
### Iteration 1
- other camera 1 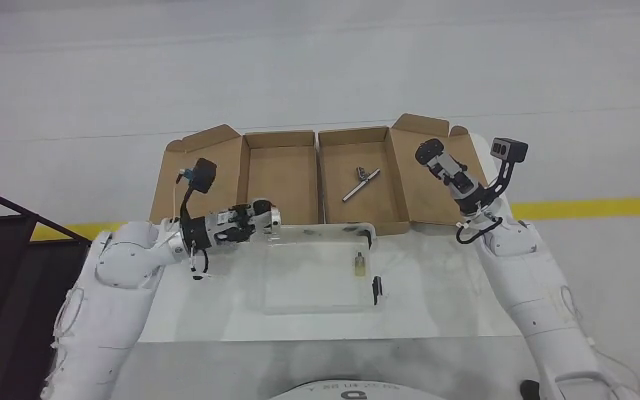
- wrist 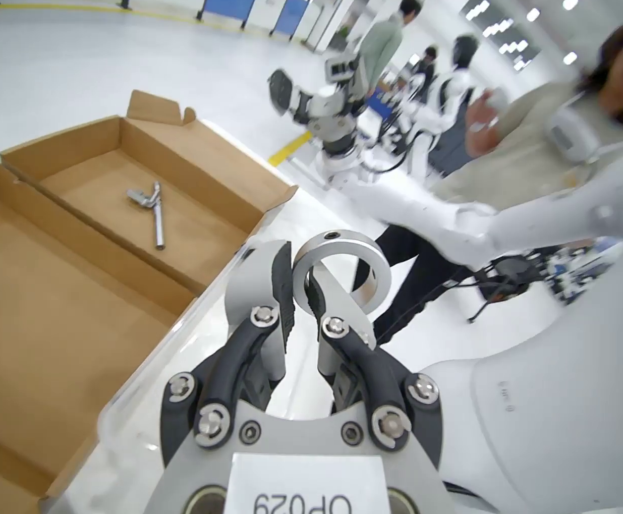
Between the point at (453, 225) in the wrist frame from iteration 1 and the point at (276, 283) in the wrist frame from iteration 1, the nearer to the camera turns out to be the point at (276, 283) in the wrist frame from iteration 1.
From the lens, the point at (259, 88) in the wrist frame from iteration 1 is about 290.4 centimeters away.

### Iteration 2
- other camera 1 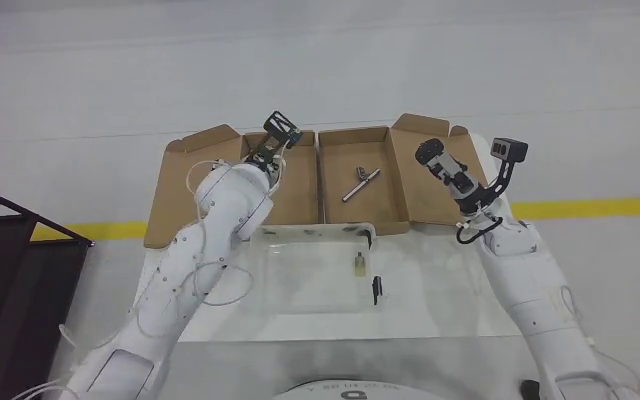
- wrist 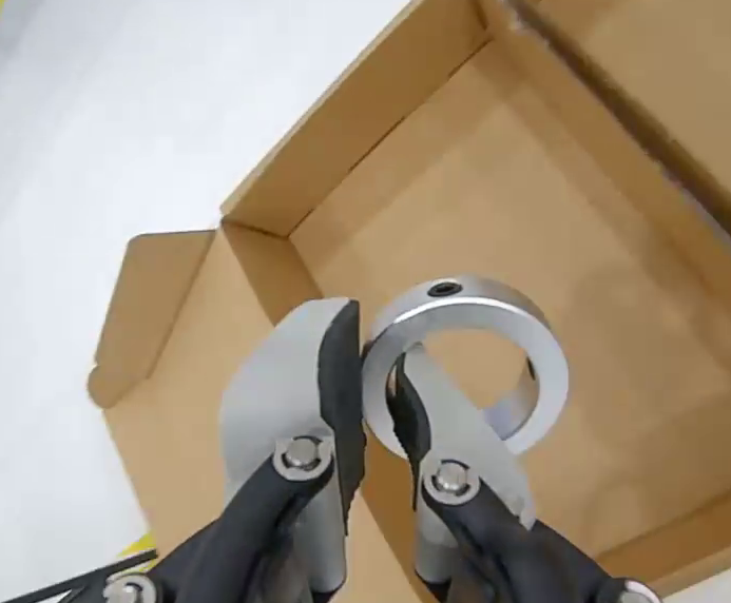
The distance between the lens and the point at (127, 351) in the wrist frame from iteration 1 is 26.6 centimeters.
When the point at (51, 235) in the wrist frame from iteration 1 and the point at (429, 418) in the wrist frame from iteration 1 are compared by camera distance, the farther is the point at (51, 235) in the wrist frame from iteration 1.
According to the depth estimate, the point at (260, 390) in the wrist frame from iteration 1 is 8.2 centimeters from the camera.
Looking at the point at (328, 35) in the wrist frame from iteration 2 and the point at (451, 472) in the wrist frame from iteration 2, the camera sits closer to the point at (451, 472) in the wrist frame from iteration 2.
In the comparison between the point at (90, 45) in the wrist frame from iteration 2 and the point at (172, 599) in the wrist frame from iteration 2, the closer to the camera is the point at (172, 599) in the wrist frame from iteration 2.
